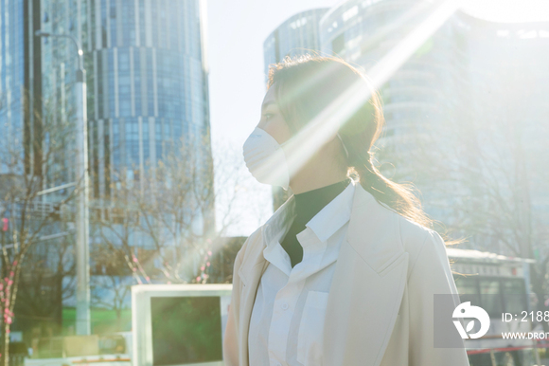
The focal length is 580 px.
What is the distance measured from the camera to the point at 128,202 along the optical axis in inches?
993

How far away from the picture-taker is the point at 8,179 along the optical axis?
564 inches

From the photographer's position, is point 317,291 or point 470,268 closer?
point 317,291

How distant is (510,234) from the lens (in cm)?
2017

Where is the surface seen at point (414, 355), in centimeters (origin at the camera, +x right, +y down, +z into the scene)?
(40, 50, 166)

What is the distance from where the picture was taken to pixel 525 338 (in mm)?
15685

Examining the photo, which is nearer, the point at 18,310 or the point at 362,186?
the point at 362,186

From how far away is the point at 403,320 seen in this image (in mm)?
1654

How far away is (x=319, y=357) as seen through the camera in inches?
68.4

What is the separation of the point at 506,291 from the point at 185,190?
12324 millimetres

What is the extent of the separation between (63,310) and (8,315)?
37.5m

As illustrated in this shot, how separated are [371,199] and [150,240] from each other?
49337 millimetres

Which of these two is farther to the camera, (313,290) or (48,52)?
(48,52)

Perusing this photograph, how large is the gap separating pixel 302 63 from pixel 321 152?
33cm

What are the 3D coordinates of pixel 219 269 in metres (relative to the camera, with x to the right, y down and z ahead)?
(-2.53, 3.97, 26.49)

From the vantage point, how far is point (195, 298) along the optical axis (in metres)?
10.9

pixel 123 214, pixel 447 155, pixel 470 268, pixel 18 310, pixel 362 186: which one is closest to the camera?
pixel 362 186

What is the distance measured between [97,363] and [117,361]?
1.37 ft

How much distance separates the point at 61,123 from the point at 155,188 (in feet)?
30.3

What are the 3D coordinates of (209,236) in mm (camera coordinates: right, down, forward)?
(-2470, 2039, 22063)

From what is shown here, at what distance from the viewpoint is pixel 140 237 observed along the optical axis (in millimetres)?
53783

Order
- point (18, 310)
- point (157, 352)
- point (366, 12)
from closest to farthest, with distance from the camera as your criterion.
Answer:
point (157, 352)
point (18, 310)
point (366, 12)

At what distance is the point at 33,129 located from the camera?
14.0 metres
